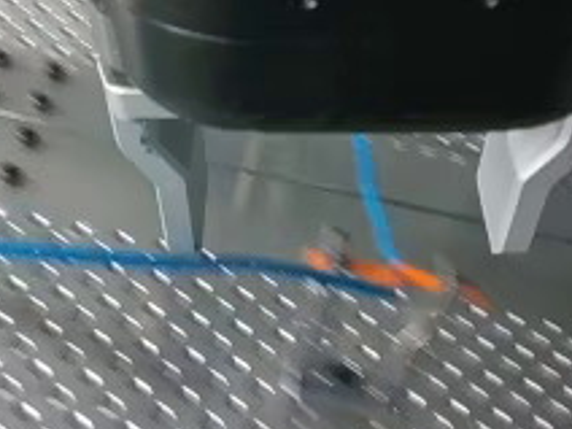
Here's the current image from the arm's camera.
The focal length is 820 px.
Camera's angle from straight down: 48 degrees
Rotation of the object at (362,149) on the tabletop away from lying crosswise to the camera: 85 degrees
